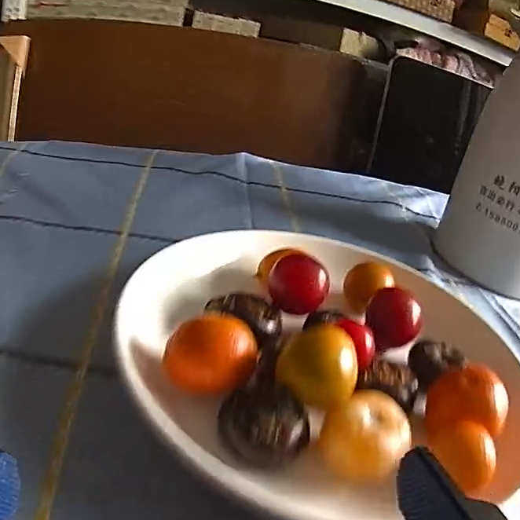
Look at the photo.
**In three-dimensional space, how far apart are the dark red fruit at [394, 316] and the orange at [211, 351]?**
The actual distance between the dark red fruit at [394, 316] and the orange at [211, 351] is close to 139 mm.

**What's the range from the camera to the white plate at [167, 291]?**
The estimated depth of the white plate at [167, 291] from the camera is 291 mm.

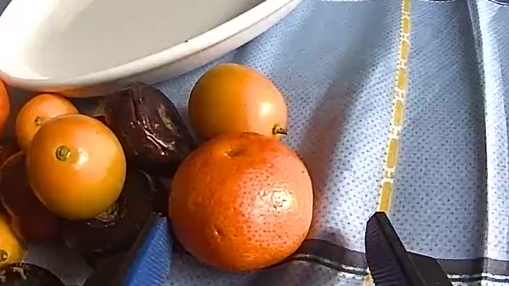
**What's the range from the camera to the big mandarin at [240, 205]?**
The estimated depth of the big mandarin at [240, 205] from the camera is 112 mm.

